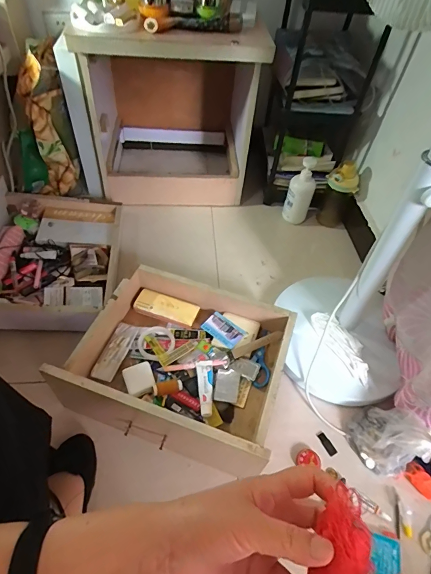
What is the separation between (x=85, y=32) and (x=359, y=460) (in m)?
1.052

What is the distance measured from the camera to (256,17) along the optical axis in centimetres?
86.1

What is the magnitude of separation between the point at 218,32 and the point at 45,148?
517mm

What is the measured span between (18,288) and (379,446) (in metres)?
0.818

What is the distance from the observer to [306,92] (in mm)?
945

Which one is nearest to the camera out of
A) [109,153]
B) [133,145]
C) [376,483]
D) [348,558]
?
[348,558]

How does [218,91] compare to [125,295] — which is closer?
[125,295]

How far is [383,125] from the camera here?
0.961m

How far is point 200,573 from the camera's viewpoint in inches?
9.50

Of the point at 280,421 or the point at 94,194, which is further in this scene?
the point at 94,194

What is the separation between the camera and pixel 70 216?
3.281ft

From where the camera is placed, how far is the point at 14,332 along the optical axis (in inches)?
31.43

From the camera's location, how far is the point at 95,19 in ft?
2.584

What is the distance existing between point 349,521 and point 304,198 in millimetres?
951

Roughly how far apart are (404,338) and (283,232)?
0.516 m

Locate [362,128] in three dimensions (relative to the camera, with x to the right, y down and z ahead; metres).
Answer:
(0.418, -0.449, 1.033)

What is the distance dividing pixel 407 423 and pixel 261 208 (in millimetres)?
736

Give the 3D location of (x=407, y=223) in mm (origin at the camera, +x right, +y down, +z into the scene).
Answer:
(300, -99, 568)

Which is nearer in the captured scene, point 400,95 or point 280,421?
point 280,421

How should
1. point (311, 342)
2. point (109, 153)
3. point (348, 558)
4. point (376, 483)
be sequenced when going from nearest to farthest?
point (348, 558) → point (376, 483) → point (311, 342) → point (109, 153)

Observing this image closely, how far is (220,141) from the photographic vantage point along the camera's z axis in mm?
1310

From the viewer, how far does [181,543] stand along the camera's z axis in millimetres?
239

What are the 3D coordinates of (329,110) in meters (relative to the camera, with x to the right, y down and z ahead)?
(0.312, -0.482, 0.992)
